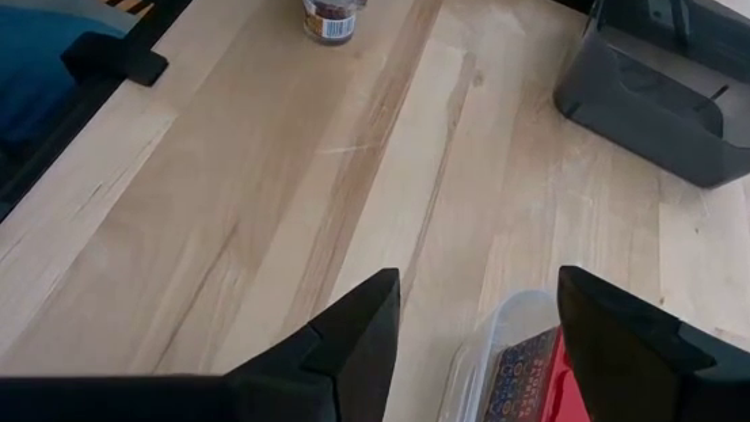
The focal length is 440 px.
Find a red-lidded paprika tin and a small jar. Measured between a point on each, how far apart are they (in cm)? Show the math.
Red-lidded paprika tin: at (536, 418), depth: about 20.6 cm
Small jar: at (326, 3), depth: about 32.6 cm
Difference in the image plane: about 28.3 cm
Depth difference = 32.6 - 20.6 = 12.0 cm
Total distance = sqrt(difference in the image plane^2 + depth difference^2) = sqrt(28.3^2 + 12.0^2) = 30.7 cm
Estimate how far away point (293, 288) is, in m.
0.269
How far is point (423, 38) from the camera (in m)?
0.395
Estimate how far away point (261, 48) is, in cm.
34.3
